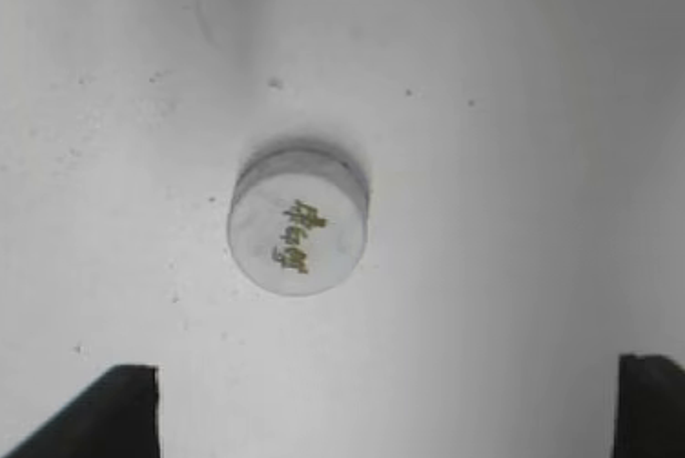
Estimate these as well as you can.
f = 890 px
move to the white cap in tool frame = left: 2 cm / up: 0 cm / forward: 7 cm
